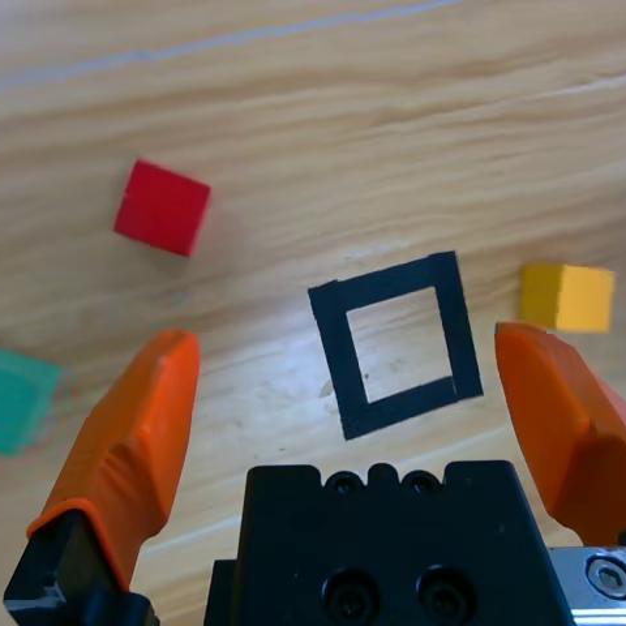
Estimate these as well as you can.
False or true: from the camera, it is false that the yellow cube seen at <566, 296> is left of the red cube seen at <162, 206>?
true
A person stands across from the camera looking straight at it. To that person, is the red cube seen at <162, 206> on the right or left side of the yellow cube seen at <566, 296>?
right
